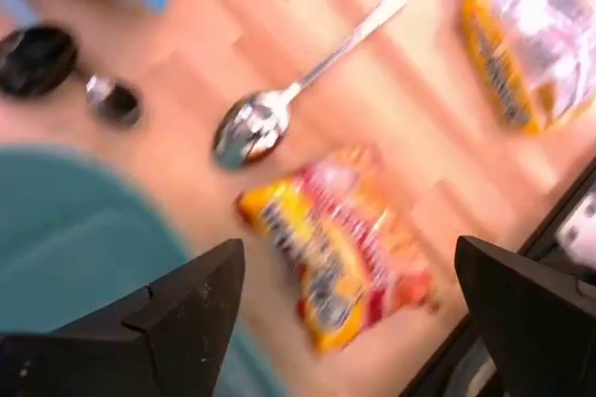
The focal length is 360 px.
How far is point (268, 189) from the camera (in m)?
0.230
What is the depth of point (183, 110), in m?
0.250
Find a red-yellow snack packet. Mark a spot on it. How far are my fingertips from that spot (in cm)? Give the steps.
Where the fingertips would meet: pixel (361, 261), depth ≈ 10.9 cm
Red-yellow snack packet: pixel (338, 259), depth ≈ 22.6 cm
Forward = object depth - fingertip depth = 22.6 - 10.9 = 11.7 cm
Right of the fingertips ≈ -0.3 cm
Down from the fingertips ≈ 1.9 cm
Straight-line distance = sqrt(forward^2 + right^2 + down^2) = sqrt(11.7^2 + (-0.3)^2 + 1.9^2) = 11.9 cm
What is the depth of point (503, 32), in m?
0.281
